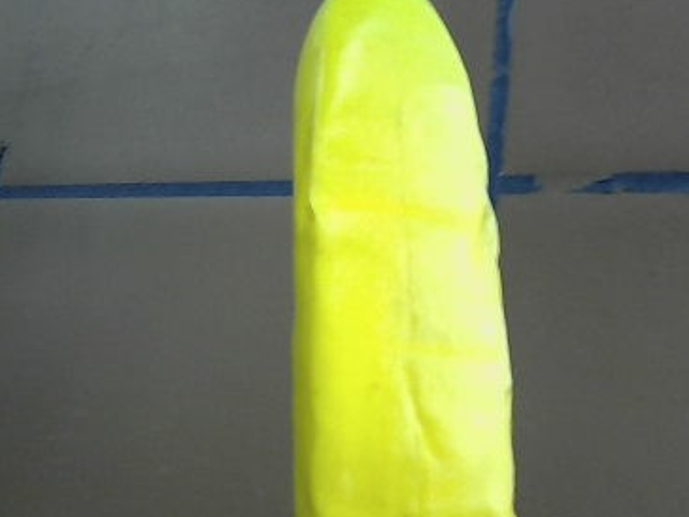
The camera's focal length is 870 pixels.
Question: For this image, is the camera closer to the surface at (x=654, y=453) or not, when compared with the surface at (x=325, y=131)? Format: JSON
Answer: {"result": false}

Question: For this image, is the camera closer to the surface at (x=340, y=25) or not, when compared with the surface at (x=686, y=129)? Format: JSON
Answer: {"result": true}

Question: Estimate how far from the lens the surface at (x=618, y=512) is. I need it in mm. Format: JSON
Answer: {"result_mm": 380}

